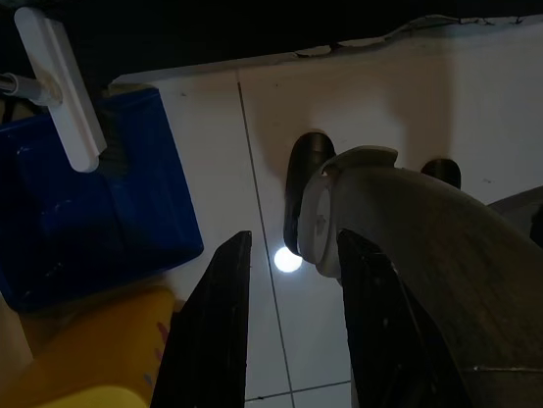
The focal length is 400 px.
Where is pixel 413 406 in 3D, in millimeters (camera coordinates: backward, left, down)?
(-70, -25, 36)

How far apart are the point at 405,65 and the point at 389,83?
35mm

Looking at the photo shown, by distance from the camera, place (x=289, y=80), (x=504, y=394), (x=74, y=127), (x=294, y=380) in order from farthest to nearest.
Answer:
1. (x=294, y=380)
2. (x=289, y=80)
3. (x=74, y=127)
4. (x=504, y=394)

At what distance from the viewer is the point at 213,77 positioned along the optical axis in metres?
0.58

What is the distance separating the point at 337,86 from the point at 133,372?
0.46m

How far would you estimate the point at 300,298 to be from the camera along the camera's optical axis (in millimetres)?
679

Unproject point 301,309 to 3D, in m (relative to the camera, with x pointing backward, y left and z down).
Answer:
(-0.684, -0.051, 0.181)

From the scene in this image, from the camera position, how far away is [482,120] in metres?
0.64

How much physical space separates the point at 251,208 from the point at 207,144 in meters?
0.12

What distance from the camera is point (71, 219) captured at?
614mm

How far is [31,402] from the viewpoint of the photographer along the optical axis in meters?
0.38

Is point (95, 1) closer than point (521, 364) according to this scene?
No

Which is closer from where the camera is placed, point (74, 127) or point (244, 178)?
point (74, 127)

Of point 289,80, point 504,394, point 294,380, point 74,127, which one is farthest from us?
point 294,380

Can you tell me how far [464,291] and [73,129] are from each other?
0.50 metres

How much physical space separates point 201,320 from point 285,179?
547 mm

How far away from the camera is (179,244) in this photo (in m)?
0.63

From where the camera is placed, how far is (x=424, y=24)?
0.58 m

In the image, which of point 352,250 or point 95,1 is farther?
point 95,1

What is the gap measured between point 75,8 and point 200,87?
190 mm

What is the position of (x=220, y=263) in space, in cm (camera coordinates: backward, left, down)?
(-9.3, 1.2, 1.4)

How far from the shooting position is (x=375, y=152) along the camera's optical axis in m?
0.30

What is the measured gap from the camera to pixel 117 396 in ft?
1.24
